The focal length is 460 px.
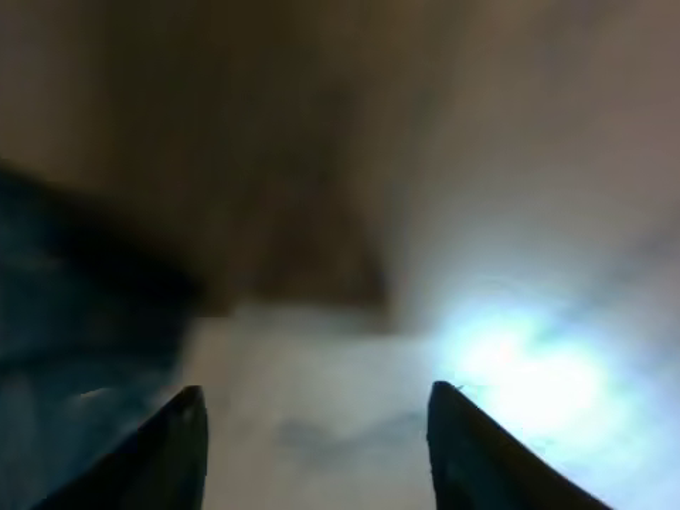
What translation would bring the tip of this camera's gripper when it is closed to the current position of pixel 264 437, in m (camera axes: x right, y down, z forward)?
(-0.015, 0.016, 0.030)

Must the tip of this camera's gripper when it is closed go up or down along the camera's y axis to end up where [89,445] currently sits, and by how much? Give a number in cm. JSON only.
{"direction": "down", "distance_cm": 2.1}

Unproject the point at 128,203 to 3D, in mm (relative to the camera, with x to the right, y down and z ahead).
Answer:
(-51, -13, 108)

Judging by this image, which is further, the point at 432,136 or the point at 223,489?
the point at 223,489

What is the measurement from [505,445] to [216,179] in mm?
80

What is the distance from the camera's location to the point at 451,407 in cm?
8.2

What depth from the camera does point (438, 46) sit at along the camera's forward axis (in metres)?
0.10

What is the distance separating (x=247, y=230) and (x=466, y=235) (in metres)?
0.05

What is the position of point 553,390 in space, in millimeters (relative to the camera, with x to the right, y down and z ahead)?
(53, 34, 118)

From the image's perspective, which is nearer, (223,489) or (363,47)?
(363,47)

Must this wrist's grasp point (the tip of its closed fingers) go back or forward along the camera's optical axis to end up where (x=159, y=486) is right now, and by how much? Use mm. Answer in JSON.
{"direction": "back", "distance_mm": 28}

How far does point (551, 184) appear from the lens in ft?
0.34

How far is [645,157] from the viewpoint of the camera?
0.334 feet

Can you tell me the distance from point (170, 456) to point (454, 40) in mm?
95

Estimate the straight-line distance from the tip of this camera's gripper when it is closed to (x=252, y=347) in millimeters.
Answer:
30

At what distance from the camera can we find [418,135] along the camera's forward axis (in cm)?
10.2

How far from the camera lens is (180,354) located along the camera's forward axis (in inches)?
4.68

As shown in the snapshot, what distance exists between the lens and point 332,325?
11.5 cm

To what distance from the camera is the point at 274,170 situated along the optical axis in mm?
105

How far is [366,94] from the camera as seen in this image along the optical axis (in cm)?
10.0

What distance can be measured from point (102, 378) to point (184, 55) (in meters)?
0.09

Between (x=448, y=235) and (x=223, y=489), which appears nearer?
(x=448, y=235)

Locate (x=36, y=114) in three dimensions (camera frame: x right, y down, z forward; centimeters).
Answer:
(-7.1, -3.3, 10.3)

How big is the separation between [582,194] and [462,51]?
41 millimetres

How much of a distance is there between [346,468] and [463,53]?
0.354ft
